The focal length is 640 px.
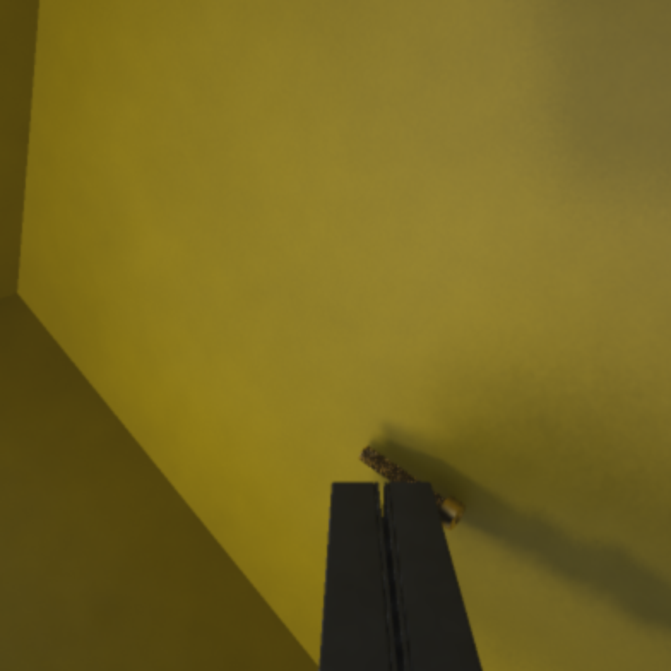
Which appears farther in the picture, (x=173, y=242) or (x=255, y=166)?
(x=173, y=242)

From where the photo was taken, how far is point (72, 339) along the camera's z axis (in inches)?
8.88

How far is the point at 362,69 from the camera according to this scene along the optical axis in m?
0.11

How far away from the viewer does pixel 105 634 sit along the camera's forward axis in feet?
0.60

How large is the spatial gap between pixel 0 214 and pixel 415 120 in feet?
0.52

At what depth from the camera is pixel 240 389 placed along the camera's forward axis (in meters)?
0.17

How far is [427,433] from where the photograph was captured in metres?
0.13

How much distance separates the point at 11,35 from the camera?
162 mm

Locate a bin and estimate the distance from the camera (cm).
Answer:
[332, 254], 13.1 cm

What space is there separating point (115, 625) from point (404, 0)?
17.8 centimetres

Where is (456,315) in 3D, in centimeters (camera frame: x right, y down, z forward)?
(2.2, -0.4, 11.7)

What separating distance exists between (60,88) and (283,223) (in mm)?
84

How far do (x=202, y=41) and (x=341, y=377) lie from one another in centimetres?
7.7

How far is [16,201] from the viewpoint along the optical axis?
20.6 centimetres

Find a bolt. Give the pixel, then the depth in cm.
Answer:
(392,471), 13.9 cm

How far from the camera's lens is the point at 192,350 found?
17.8cm

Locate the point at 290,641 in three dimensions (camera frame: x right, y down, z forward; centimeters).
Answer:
(-1.4, 9.5, 20.3)
